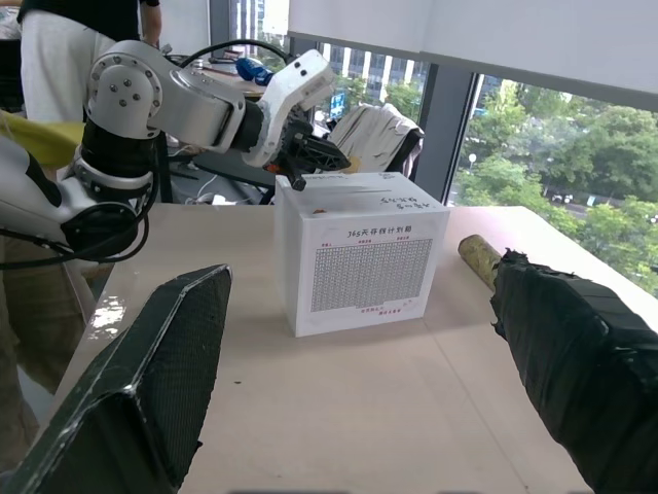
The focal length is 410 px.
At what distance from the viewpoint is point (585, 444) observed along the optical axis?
0.226ft

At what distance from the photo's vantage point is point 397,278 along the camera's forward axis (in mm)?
437

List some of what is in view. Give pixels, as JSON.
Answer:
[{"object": "person", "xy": [50, 50]}]

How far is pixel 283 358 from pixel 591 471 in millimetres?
364

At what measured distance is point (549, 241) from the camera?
70.4 centimetres

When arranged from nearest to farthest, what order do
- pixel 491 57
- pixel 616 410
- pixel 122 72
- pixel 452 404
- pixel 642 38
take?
pixel 616 410, pixel 122 72, pixel 452 404, pixel 642 38, pixel 491 57

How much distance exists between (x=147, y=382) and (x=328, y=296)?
362mm

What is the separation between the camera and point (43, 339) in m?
0.805

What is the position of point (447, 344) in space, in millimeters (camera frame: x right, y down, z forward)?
(141, 111, 450)

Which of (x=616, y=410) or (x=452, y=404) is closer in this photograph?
(x=616, y=410)

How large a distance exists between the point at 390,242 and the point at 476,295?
0.191m

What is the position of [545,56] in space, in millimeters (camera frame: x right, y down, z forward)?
(364, -304, 648)

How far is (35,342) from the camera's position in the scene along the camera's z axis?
806mm

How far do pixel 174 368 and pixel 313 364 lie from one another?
0.356 m

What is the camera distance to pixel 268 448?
12.74 inches

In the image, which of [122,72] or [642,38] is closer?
[122,72]

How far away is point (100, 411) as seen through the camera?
55 millimetres

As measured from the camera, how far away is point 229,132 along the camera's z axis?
1.141 feet
